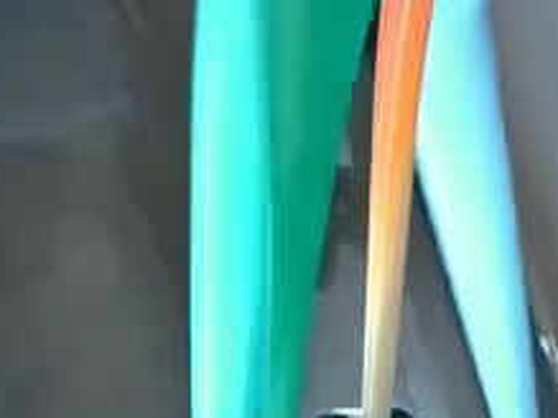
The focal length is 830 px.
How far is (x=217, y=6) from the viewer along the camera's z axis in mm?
125

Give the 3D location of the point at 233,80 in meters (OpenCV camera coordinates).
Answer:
(-0.007, -0.019, 0.125)

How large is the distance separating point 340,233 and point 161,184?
0.107ft

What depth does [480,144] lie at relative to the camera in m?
0.145

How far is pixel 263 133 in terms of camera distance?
12.6 centimetres

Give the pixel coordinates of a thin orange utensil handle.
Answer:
[403,121]

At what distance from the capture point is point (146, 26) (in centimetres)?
14.0

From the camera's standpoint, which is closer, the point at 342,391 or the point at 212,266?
the point at 212,266

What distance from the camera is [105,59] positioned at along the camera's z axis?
5.52 inches

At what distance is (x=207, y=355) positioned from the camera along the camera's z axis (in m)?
0.136

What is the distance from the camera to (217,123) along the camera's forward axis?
0.128 m

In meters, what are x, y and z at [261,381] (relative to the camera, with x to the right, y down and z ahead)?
(-0.003, 0.029, 0.135)

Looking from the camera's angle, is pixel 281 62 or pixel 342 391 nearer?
pixel 281 62

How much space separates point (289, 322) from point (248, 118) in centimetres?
3.1

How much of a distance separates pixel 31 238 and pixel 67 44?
3.4 centimetres

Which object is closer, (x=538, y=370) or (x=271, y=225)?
(x=271, y=225)

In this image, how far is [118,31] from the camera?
14.0 centimetres

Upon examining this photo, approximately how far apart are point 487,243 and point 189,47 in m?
0.062
